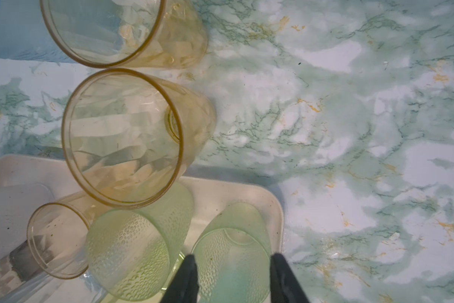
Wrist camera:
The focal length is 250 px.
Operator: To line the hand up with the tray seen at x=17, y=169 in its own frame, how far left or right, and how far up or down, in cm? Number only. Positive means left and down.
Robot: 28.4, 11.7
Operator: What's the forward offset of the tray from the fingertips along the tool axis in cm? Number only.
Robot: 21.7
